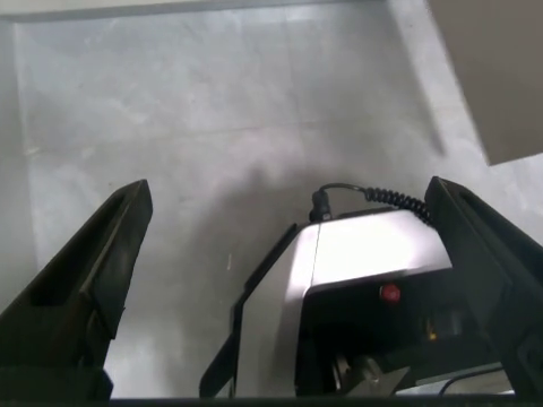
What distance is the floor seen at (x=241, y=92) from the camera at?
810 mm.
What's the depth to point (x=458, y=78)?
736 mm.
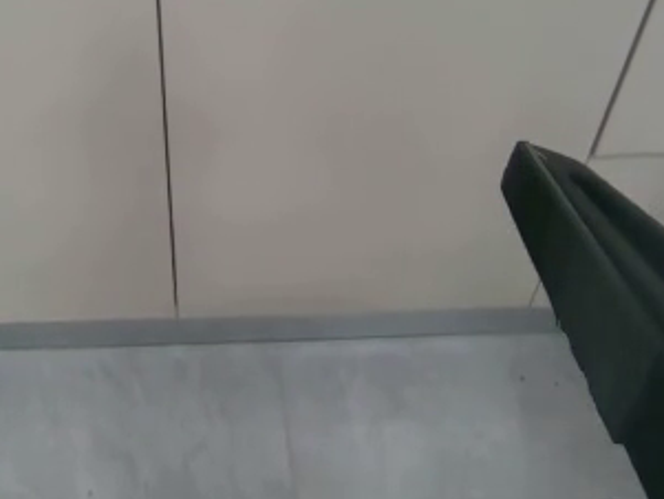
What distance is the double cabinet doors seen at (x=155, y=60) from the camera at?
601 mm.
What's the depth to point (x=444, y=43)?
645 mm.
